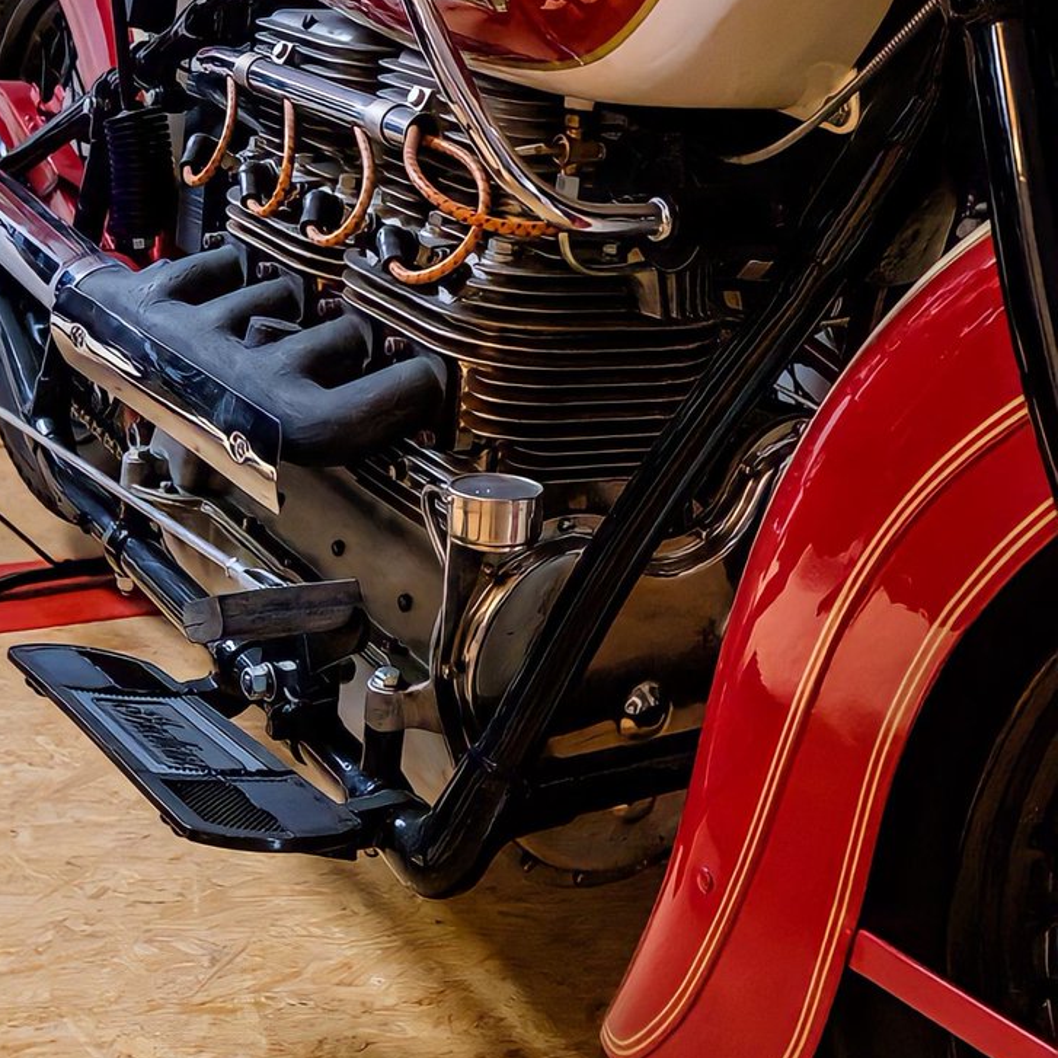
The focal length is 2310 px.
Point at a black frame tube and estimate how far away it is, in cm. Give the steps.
Position in the image: (667, 494)
Endpoints: (416, 885), (940, 40)
Span in pixels = √((940 − 416)² + (885 − 40)²) = 994 px
True span ≈ 59.2 cm
Distance from the camera = focal length × true span ÷ span in pixels = 2310 × 59.2 ÷ 994 = 137.6 cm
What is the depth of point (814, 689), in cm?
124.7
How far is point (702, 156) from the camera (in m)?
1.447
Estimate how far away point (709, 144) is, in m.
1.451
